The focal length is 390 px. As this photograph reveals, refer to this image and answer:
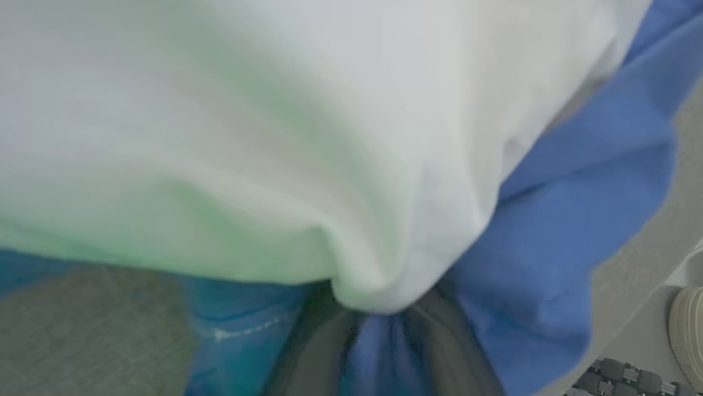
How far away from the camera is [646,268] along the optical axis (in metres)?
0.171

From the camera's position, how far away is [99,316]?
0.095 meters

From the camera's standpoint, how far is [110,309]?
96 mm

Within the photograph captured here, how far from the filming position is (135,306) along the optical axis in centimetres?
9.8

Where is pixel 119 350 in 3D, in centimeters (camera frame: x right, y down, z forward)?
(-5.9, 3.9, 9.6)

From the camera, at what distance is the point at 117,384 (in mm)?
96

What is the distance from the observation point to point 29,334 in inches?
3.55

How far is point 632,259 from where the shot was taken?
0.165 metres

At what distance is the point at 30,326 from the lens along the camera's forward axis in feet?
0.296

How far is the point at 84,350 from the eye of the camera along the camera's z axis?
0.094 metres
